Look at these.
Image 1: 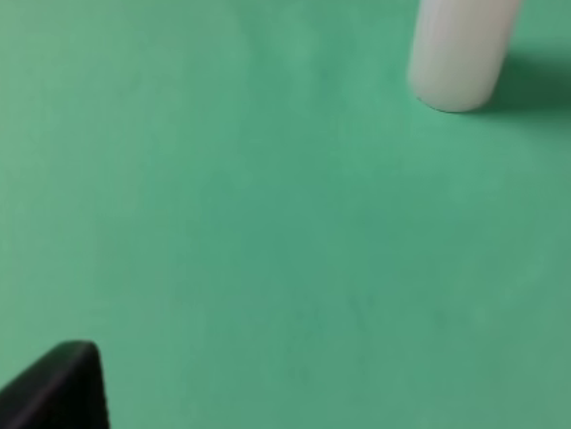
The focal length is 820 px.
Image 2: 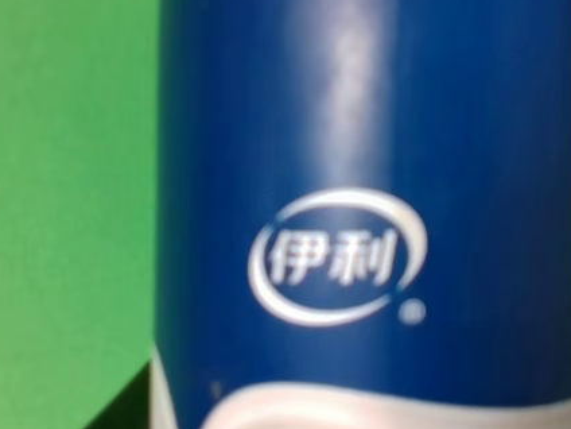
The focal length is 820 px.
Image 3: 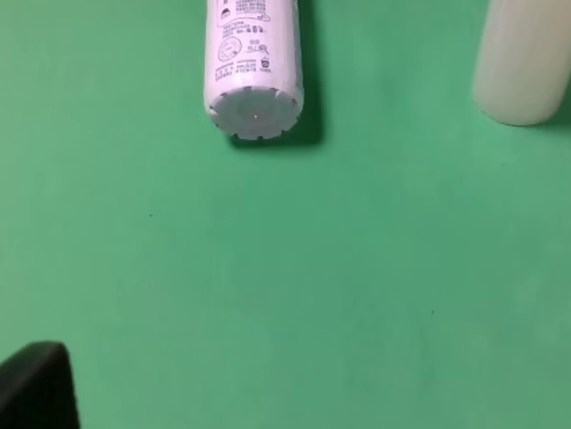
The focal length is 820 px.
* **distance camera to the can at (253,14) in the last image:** 401 mm
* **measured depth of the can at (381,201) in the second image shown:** 71 mm
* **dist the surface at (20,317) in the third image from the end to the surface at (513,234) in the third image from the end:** 216 mm
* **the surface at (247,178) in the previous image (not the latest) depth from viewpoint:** 74 mm
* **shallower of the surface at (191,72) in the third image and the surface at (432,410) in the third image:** the surface at (432,410) in the third image
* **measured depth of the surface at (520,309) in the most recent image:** 346 mm
